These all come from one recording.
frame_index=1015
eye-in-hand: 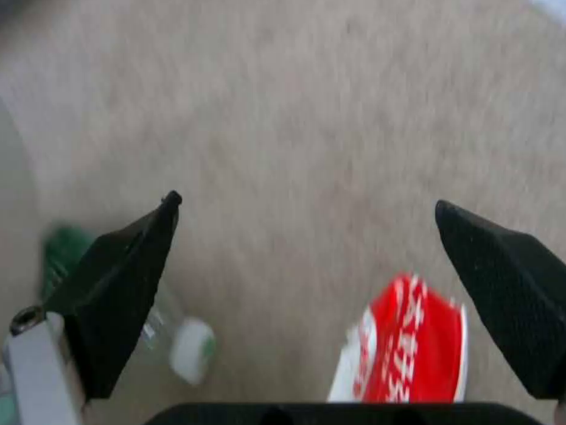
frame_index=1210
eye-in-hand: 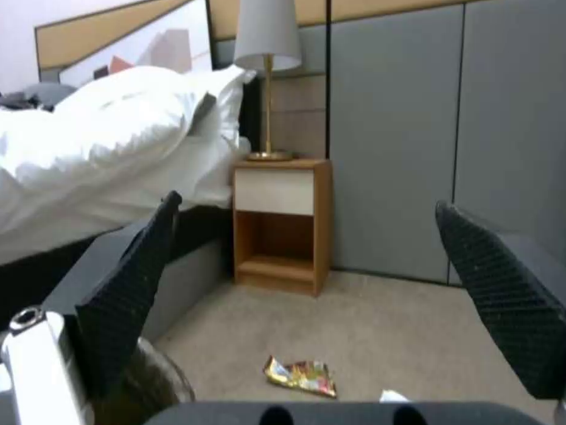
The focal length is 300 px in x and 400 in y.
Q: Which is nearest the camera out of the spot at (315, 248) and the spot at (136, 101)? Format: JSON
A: {"value": "spot at (136, 101)"}
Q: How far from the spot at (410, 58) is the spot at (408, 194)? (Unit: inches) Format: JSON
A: {"value_in": 17.7}
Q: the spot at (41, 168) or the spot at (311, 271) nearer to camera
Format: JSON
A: {"value": "spot at (41, 168)"}
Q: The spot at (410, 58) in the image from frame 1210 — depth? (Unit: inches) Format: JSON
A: {"value_in": 50.5}
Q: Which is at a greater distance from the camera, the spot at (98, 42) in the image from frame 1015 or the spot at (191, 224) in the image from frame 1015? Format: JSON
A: {"value": "spot at (98, 42) in the image from frame 1015"}
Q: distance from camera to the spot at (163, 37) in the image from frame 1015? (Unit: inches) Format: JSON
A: {"value_in": 15.6}
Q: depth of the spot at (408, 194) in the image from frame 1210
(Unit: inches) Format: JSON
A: {"value_in": 53.4}
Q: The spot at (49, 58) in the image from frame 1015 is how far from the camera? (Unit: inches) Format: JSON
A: {"value_in": 15.8}
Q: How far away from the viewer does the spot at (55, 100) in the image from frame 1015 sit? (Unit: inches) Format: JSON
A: {"value_in": 14.7}
